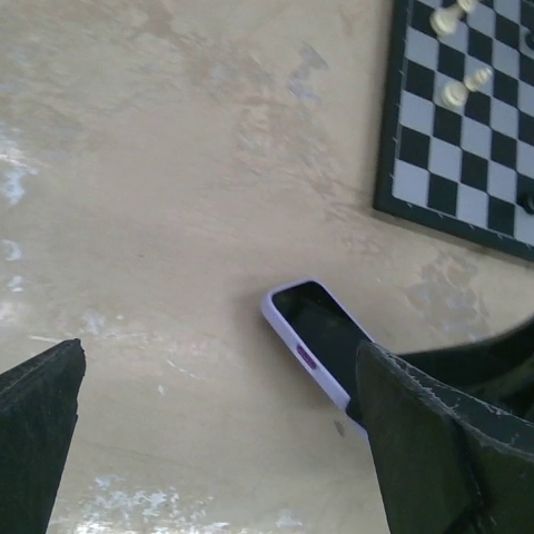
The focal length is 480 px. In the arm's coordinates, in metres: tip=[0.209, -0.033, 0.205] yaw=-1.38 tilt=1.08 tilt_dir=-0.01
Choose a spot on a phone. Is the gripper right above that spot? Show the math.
Phone: at (315, 325)
Spot straight below the gripper: (130, 358)
Error right in the picture ≈ 0.119 m
Error up in the picture ≈ 0.024 m
Picture right, in the arm's axes = (cos(yaw), sin(yaw)) = (cos(-1.38), sin(-1.38)) = (0.190, -0.982)
Picture up, in the arm's axes = (-sin(yaw), cos(yaw)) = (0.982, 0.190)
Move = error right × picture right + error up × picture up = 0.119 × (0.190, -0.982) + 0.024 × (0.982, 0.190) = (0.046, -0.112) m
New position = tip + move = (0.209, -0.033) + (0.046, -0.112) = (0.255, -0.145) m
Distance to move = √(0.046² + (-0.112)²) = 0.121 m
Lined up (within 0.02 m)? 0.121 ≥ 0.02, so no
